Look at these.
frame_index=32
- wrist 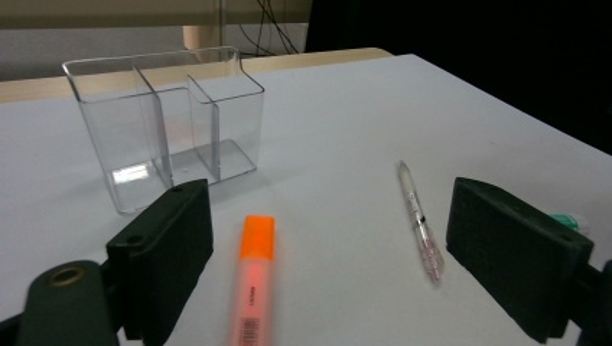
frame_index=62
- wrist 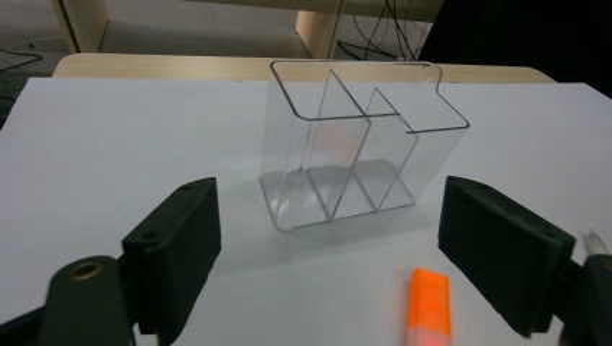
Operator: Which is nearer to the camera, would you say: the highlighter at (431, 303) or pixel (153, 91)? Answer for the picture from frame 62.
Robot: highlighter at (431, 303)
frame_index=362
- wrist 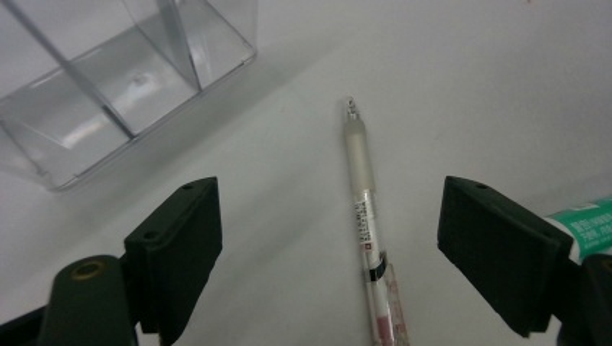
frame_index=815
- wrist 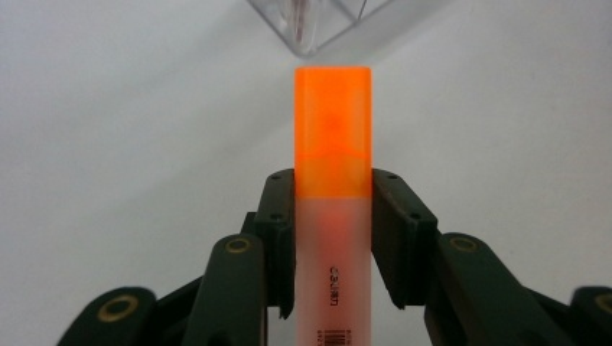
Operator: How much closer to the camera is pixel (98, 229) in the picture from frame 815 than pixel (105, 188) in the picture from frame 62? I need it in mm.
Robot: 79
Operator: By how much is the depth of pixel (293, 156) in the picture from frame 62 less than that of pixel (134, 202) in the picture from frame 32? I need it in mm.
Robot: 74
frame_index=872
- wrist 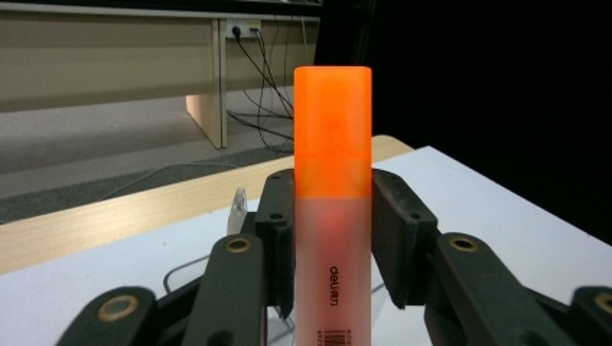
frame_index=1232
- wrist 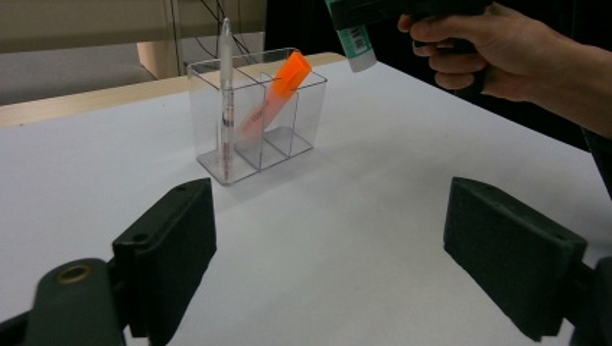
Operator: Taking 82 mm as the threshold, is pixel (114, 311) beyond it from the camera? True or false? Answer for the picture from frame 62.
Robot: False.
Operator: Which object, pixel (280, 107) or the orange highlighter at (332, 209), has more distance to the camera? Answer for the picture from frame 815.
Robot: pixel (280, 107)
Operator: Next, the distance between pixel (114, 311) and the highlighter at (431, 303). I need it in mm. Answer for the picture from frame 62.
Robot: 192
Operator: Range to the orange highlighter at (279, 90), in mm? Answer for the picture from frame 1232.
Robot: 282
